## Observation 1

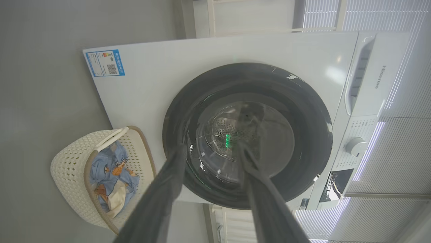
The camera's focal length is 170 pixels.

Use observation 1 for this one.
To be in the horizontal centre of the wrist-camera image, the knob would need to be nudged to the left.
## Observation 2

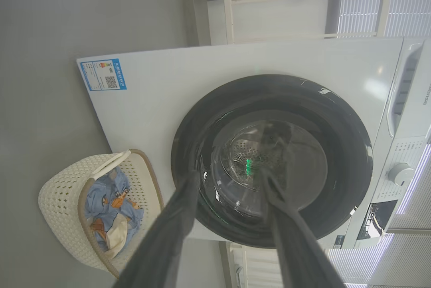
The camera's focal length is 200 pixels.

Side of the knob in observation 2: right.
